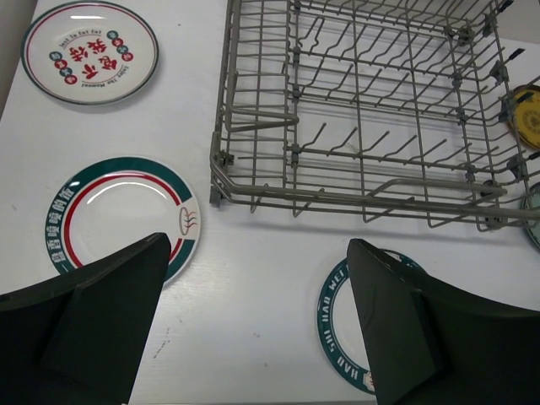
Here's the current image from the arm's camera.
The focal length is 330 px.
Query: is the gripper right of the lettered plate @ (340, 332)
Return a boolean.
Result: false
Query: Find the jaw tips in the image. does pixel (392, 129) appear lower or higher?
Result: higher
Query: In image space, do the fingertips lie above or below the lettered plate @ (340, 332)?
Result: above
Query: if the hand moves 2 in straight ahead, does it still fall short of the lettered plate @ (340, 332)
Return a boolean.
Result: true
